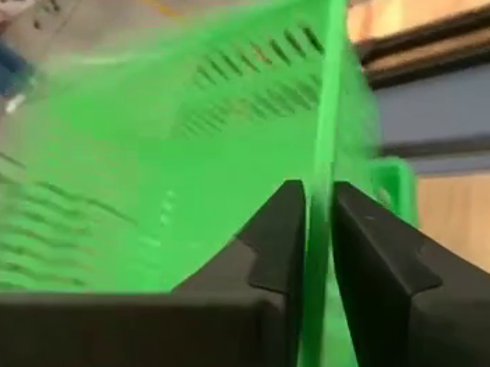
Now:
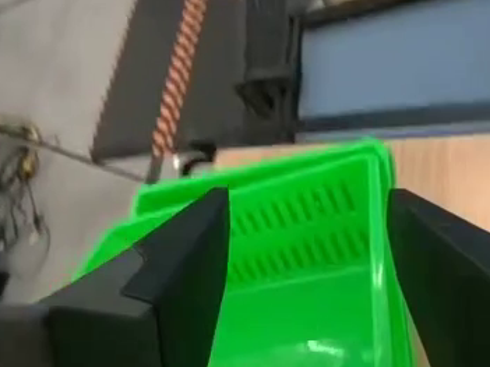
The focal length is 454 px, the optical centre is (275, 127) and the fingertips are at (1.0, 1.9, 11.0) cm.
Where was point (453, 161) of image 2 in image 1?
[475, 202]
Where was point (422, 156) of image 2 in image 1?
[447, 196]
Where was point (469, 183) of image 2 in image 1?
out of view
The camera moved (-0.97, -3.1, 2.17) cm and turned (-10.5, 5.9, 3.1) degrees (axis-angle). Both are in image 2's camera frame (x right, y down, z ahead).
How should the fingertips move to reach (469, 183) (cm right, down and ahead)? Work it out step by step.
Same point in image 1: out of view, so can't triangulate
Depth ≈ 23.3 cm
Right of the camera = (x - centre x) · depth / focal length = (469 - 275) · 23.3 / 454 = 10.0 cm
Down from the camera = (y - centre y) · depth / focal length = (183 - 127) · 23.3 / 454 = 2.9 cm
From the fingertips = (right, down, depth) - fingertips = (10.0, 2.9, 23.3) - (1.0, 1.9, 11.0) = (9.0, 1.0, 12.3) cm
If I closed now, would that point be between the fingertips? no
